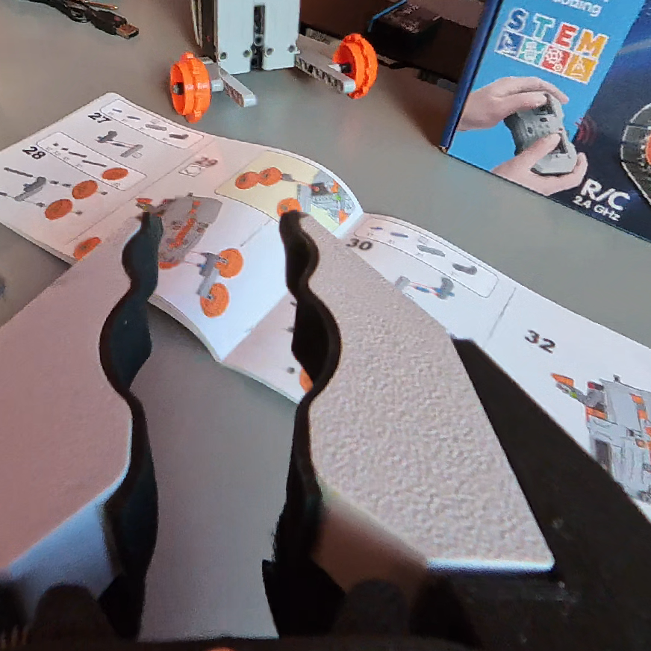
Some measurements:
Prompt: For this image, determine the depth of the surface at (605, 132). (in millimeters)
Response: 318 millimeters.

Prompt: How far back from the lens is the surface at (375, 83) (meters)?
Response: 0.419 meters.

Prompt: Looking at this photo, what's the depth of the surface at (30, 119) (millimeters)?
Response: 328 millimeters.

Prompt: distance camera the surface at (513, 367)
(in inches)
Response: 10.6 inches.

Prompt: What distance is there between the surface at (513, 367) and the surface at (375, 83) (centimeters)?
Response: 24.4 centimeters.

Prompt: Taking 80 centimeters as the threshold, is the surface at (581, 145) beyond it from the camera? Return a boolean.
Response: False

